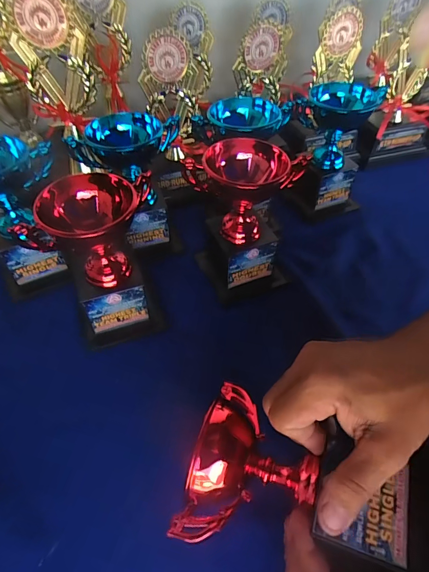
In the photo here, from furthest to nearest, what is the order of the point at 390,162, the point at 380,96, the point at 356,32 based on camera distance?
the point at 390,162 > the point at 356,32 > the point at 380,96

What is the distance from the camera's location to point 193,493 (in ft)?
0.795

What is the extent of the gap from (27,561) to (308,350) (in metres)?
0.243

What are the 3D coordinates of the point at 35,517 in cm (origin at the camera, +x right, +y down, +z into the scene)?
(-13.2, 17.0, 26.1)

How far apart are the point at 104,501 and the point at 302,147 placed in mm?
505

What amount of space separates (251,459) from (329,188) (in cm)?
35.2

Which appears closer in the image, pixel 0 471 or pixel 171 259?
pixel 0 471

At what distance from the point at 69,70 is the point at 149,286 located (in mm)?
246

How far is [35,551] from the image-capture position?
0.250m

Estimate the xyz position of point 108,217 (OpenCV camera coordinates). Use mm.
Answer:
(-91, -59, 306)

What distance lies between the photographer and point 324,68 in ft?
1.595

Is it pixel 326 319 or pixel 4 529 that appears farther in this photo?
pixel 326 319

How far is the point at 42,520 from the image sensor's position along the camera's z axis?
26.0cm

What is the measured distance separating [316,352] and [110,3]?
46.7 centimetres

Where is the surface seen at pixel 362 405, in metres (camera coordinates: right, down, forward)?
(0.090, 0.073, 0.217)

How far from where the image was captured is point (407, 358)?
0.235 meters

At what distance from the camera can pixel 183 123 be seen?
0.472m

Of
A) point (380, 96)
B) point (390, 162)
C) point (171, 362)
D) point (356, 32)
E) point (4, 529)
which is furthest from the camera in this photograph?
point (390, 162)

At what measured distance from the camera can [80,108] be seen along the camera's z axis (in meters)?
0.413

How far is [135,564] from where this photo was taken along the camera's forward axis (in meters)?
0.252

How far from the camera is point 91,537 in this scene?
25.8 centimetres

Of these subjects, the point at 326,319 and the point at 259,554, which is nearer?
the point at 259,554

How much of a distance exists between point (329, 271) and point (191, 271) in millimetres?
169
